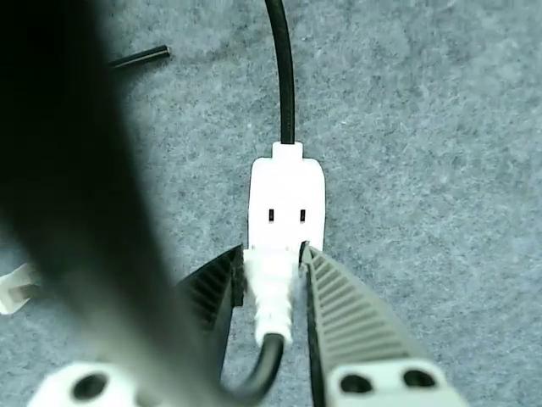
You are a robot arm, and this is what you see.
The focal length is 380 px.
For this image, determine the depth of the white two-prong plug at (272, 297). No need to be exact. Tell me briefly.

120 mm, roughly.

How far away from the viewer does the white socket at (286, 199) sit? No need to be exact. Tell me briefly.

Depth: 143 mm.

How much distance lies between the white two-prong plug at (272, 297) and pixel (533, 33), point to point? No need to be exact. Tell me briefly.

Close to 131 mm.

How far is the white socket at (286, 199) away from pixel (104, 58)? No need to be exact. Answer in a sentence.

That's roughly 86 mm.

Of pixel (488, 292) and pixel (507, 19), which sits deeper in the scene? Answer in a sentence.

My answer is pixel (488, 292).

